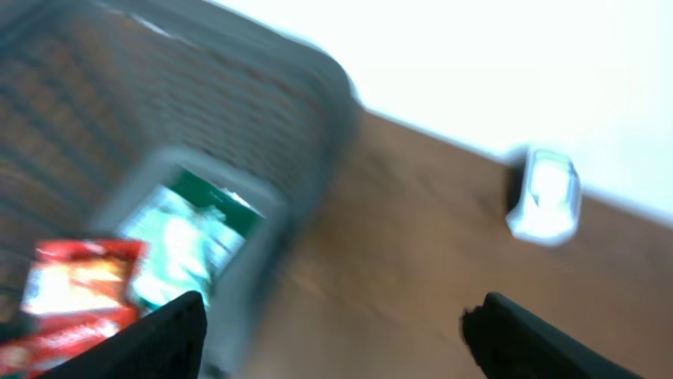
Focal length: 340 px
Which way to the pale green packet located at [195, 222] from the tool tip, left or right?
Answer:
left
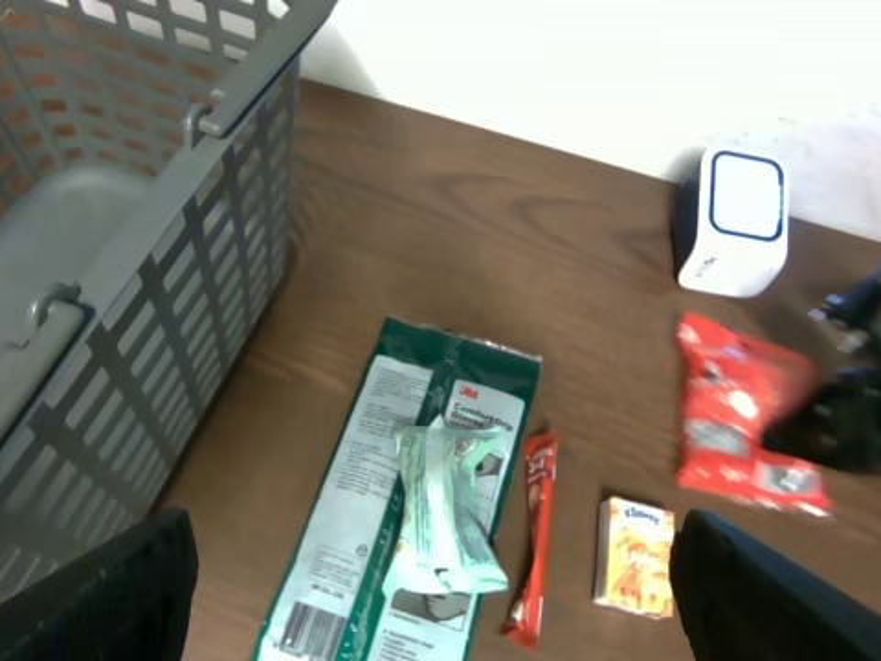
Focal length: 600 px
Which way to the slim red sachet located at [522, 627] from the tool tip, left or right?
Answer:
right
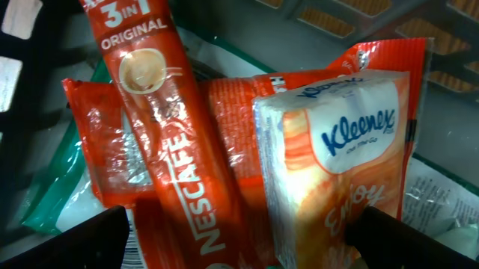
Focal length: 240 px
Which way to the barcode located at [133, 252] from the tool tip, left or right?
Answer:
left
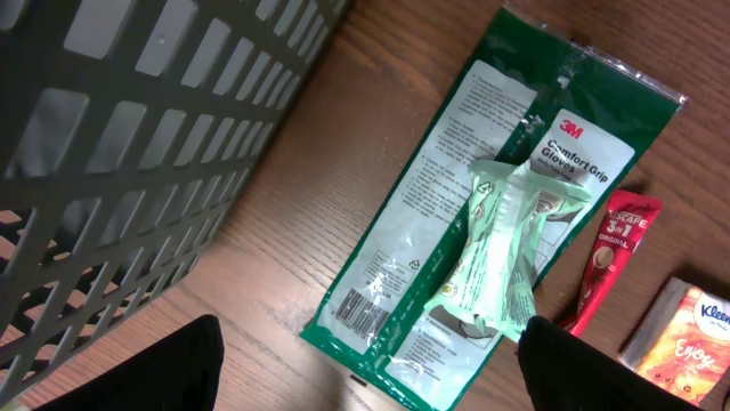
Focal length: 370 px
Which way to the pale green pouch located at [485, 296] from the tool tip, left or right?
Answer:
right
